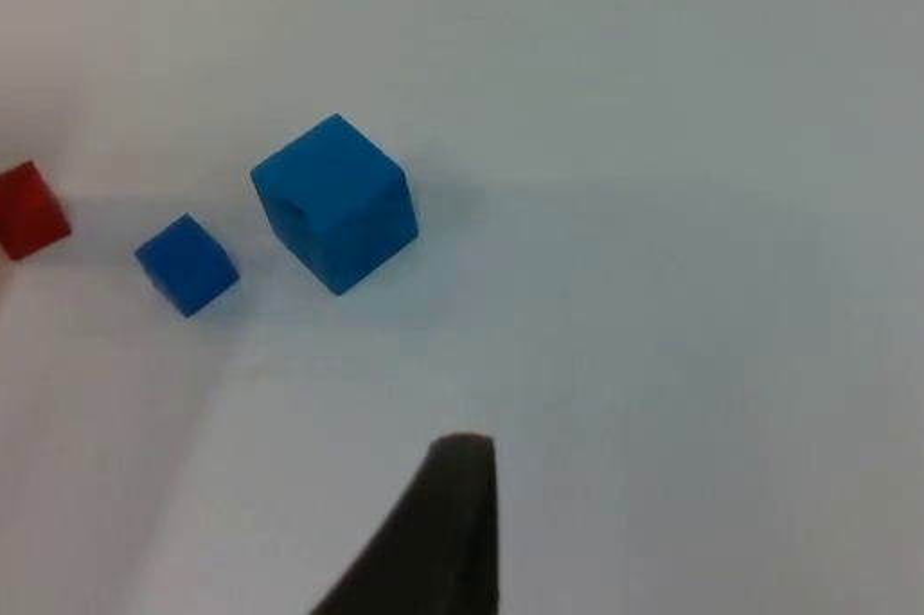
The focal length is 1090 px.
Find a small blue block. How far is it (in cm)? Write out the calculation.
Pixel: (186, 263)
Endpoints: (162, 231), (213, 299)
Size in pixels = sqrt((213 - 162)^2 + (299 - 231)^2) = 85 px
Real size ≈ 3.7 cm
Distance = focal length * real size / size in pixels = 1090 * 3.7 / 85 = 47.4 cm
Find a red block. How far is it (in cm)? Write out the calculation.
Pixel: (26, 220)
Endpoints: (2, 172), (40, 248)
Size in pixels = sqrt((40 - 2)^2 + (248 - 172)^2) = 85 px
Real size ≈ 3.8 cm
Distance = focal length * real size / size in pixels = 1090 * 3.8 / 85 = 48.7 cm
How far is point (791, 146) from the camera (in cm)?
53.5
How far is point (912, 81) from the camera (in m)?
0.556
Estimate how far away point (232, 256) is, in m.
0.510
